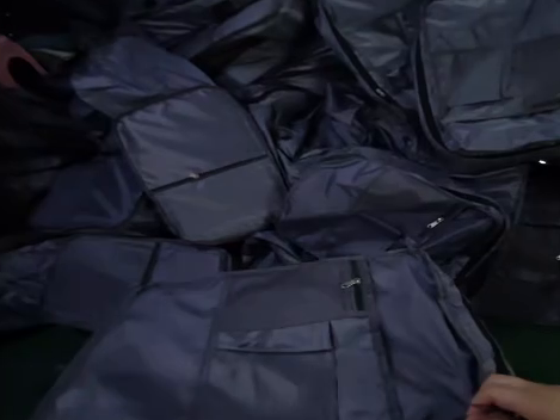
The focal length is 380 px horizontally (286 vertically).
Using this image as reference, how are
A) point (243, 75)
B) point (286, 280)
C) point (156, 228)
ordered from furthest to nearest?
point (243, 75) → point (156, 228) → point (286, 280)

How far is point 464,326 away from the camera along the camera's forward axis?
37.0 centimetres

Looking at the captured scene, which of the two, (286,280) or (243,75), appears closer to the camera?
(286,280)

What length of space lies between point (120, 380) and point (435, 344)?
34.3cm

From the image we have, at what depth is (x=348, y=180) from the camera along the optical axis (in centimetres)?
83.5

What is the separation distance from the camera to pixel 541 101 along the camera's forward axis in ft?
2.45

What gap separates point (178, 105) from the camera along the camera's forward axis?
1001 millimetres

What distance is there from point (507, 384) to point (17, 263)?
1.27 metres

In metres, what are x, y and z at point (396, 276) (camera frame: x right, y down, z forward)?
(0.151, 0.113, 0.464)

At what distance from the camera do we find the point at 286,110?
109.4 centimetres

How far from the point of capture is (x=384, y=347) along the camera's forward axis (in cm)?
38.0

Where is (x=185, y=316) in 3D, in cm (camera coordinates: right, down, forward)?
(-12.4, 18.7, 49.5)

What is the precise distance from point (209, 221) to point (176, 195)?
11.7 centimetres

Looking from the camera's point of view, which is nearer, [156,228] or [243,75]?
[156,228]

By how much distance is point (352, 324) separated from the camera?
0.41m

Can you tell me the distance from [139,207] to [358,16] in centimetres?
79.1

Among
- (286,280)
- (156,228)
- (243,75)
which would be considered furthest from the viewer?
(243,75)

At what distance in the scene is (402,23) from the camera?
946 mm

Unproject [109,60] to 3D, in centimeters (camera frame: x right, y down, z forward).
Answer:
(-44.0, -51.4, 114.6)

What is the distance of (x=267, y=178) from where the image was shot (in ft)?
3.19

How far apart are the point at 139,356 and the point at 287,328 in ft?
0.58

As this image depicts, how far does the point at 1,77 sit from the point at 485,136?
73.50 inches
